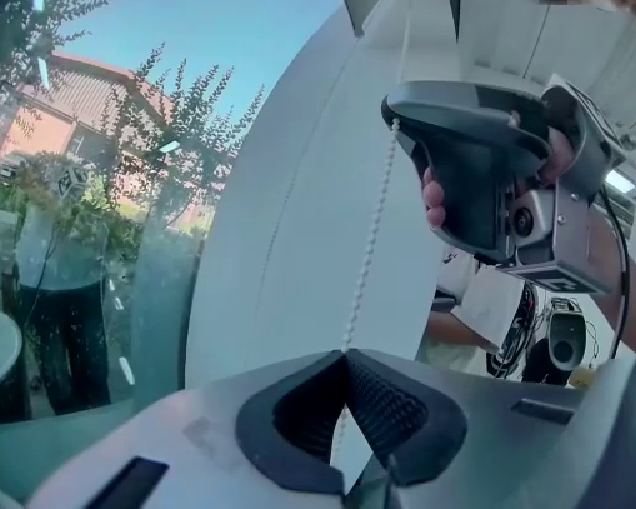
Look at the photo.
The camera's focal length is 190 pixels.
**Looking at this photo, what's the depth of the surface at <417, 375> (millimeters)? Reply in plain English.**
The estimated depth of the surface at <417, 375> from the camera is 61 millimeters.

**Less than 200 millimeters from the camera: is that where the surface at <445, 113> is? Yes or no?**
Yes.

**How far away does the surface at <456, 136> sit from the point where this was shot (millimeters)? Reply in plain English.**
Seen from the camera, the surface at <456, 136> lies at a depth of 82 millimeters.

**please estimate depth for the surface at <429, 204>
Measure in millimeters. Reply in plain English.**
In camera coordinates, the surface at <429, 204> has a depth of 108 millimeters.

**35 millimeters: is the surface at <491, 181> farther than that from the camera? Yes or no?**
Yes.

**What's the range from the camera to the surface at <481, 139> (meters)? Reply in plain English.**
In camera coordinates, the surface at <481, 139> has a depth of 0.073 meters.

